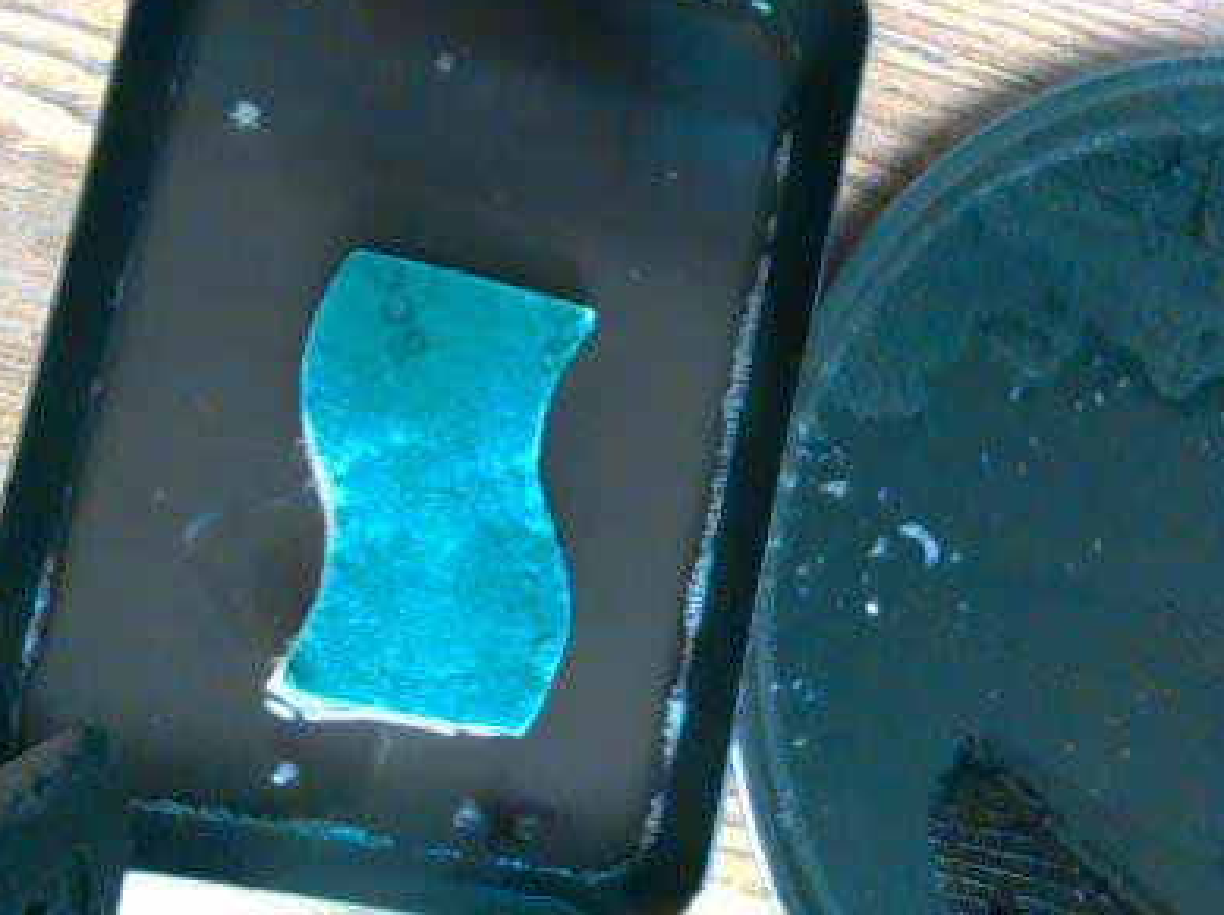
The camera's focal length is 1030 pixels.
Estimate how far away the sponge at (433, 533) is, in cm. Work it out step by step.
True size: about 11.6 cm
Edge pixels: (420, 721), (453, 273)
Size in pixels = sqrt((453 - 420)^2 + (721 - 273)^2) = 449 px
Depth = focal length * true size / size in pixels = 1030 * 11.6 / 449 = 26.6 cm
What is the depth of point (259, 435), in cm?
27.8
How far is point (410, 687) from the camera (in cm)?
26.2
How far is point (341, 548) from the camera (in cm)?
26.2
